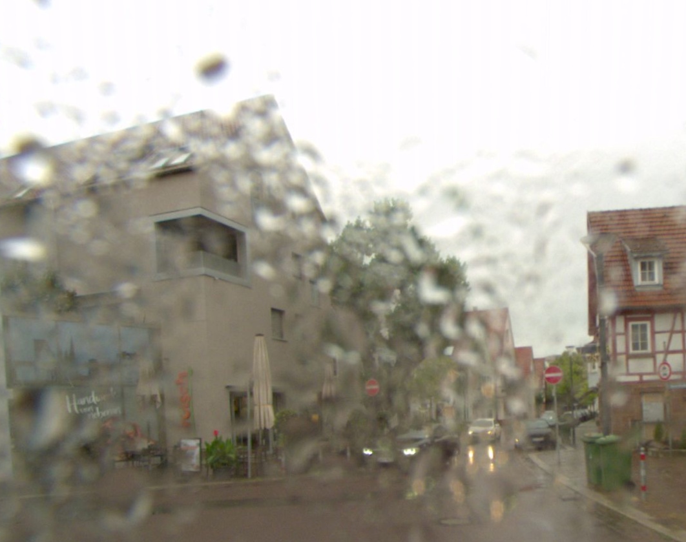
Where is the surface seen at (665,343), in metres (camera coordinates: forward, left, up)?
(21.48, -12.59, -2.55)

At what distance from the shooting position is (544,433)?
2458 centimetres

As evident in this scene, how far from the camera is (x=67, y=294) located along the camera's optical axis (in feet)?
74.4

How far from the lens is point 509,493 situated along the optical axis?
11.3 metres

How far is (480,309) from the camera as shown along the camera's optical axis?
74900 millimetres

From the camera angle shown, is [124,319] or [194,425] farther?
[124,319]

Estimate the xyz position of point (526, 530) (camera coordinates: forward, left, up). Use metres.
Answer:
(7.50, -2.58, -3.57)

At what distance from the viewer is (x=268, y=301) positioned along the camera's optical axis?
27082mm

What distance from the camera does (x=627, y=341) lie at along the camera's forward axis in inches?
863

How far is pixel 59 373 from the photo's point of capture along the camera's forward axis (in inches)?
843

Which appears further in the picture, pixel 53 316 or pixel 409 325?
pixel 409 325

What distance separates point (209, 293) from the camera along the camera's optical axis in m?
23.9

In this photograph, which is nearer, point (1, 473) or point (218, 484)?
point (218, 484)

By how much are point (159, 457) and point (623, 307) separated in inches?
724

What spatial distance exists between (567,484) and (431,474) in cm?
454

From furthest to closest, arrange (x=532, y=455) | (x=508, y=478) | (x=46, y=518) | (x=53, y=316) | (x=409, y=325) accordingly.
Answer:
(x=409, y=325)
(x=53, y=316)
(x=532, y=455)
(x=508, y=478)
(x=46, y=518)

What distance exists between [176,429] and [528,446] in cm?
1608

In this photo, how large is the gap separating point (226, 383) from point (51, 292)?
6360mm

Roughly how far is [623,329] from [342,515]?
16.7 metres

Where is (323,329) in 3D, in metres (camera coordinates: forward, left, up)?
(31.13, 0.86, -2.99)

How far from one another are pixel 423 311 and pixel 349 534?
674 inches

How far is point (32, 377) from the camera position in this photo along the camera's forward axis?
20.9m

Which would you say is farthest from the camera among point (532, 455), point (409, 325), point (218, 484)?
point (409, 325)
